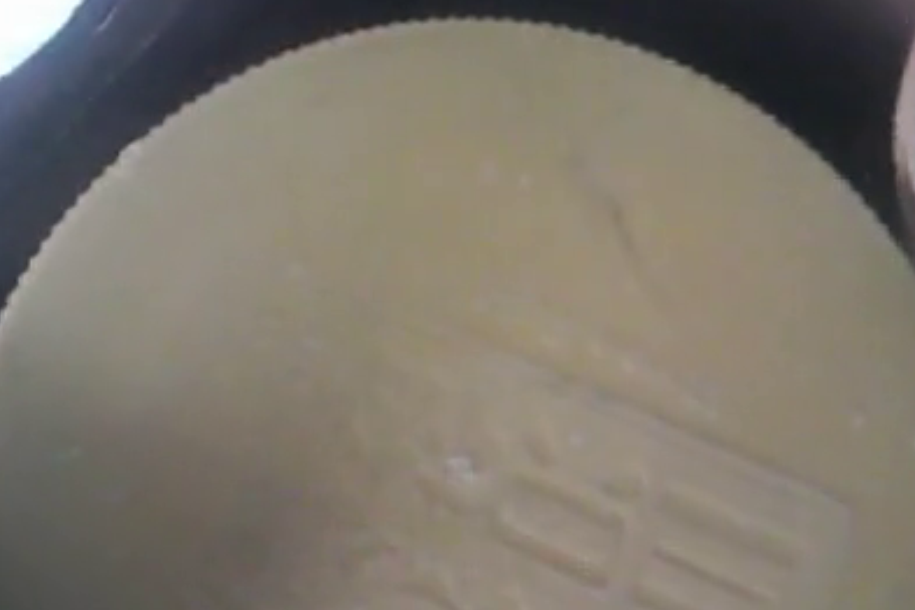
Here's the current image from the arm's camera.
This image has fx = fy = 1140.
How far am I from the lid at pixel [415, 387], measured at the fingertips in centimetres? Roughly is fine.
Answer: Approximately 3 cm.
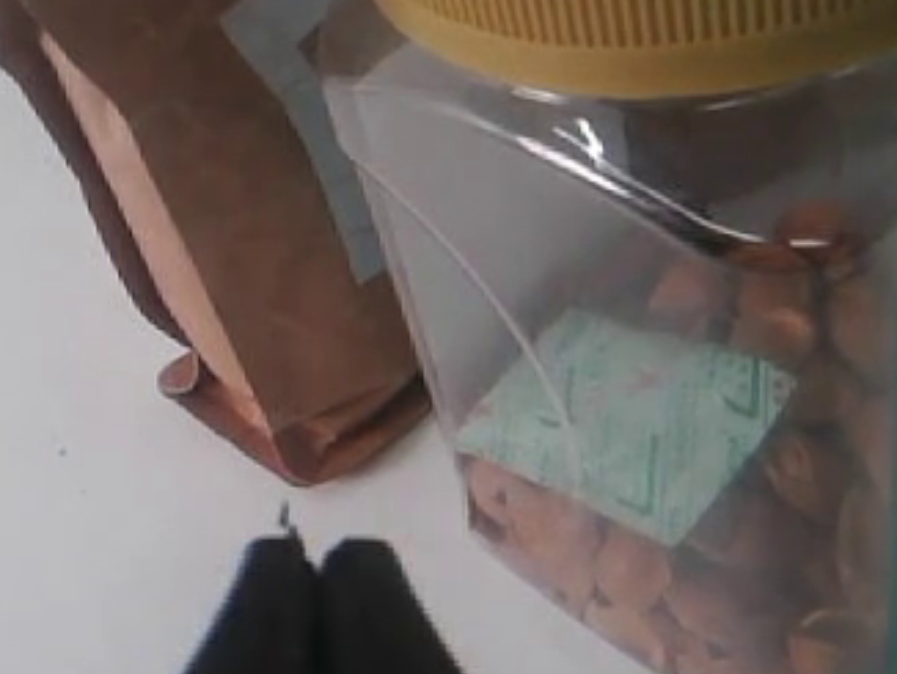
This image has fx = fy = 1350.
How far am I from the pouch at pixel [169, 34], measured at the fingertips in centimetres? Roughly is fine.
Answer: Approximately 14 cm.
